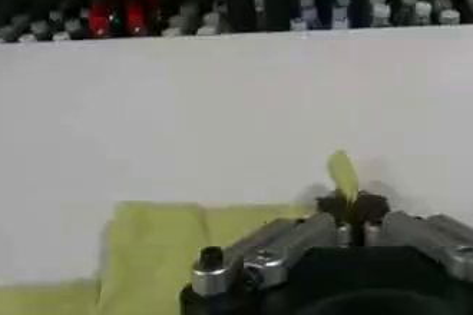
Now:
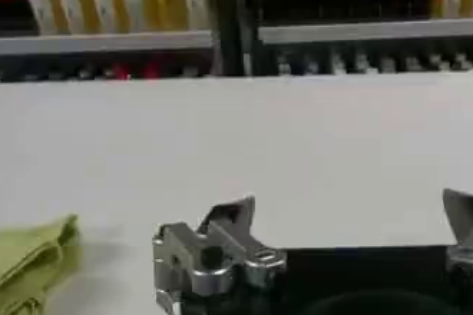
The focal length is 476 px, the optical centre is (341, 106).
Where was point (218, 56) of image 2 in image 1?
out of view
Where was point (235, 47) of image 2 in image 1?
out of view
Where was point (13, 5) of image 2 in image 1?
out of view
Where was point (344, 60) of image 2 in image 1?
out of view
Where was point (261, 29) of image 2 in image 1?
out of view
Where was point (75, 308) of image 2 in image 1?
out of view
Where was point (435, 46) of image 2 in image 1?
out of view
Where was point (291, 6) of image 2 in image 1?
out of view
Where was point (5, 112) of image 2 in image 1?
out of view
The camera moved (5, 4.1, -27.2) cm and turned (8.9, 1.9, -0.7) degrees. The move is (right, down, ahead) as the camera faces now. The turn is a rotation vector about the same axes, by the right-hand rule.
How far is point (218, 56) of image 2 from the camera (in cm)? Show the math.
Match in image 1: out of view, so can't triangulate
Depth ≈ 107.9 cm
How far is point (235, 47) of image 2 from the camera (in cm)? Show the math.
Match in image 1: out of view, so can't triangulate
Depth ≈ 107.2 cm
